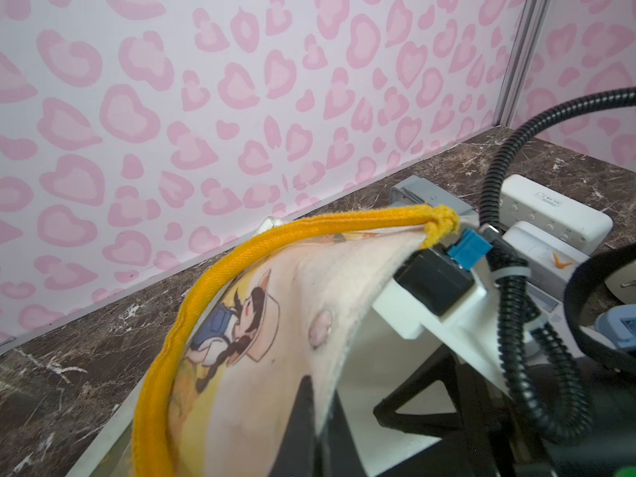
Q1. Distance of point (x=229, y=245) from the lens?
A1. I'd say 0.534 m.

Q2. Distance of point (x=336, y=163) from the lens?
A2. I'd say 0.572 m.

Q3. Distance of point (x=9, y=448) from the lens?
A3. I'd say 0.331 m.

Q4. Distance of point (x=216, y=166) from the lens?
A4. I'd say 0.466 m.

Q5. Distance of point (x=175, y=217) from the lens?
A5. I'd say 0.482 m.

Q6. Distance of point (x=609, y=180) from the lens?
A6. I'd say 0.486 m.

